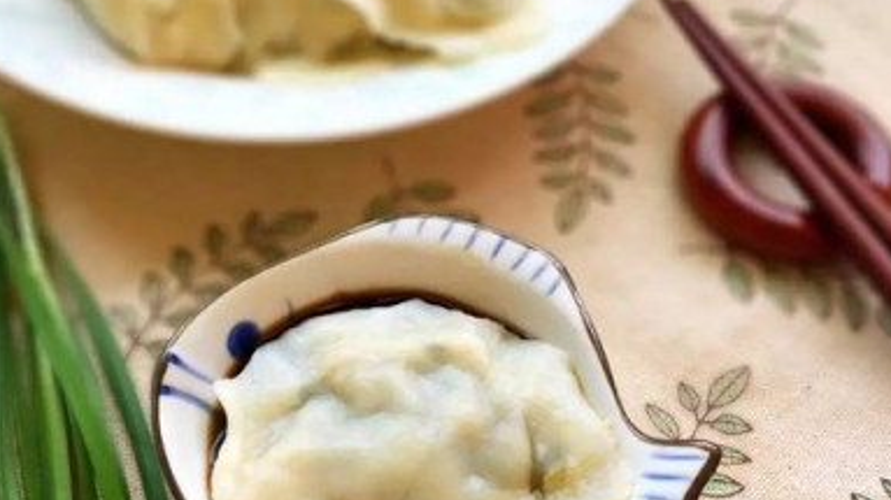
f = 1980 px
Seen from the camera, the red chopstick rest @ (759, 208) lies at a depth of 51 centimetres.
